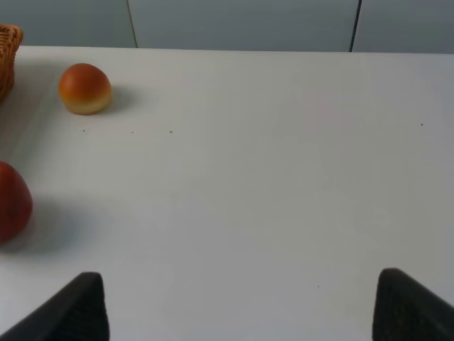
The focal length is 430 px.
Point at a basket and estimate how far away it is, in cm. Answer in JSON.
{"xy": [11, 35], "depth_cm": 58.0}
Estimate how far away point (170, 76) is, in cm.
61.7
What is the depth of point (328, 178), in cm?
49.7
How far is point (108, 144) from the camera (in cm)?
53.5
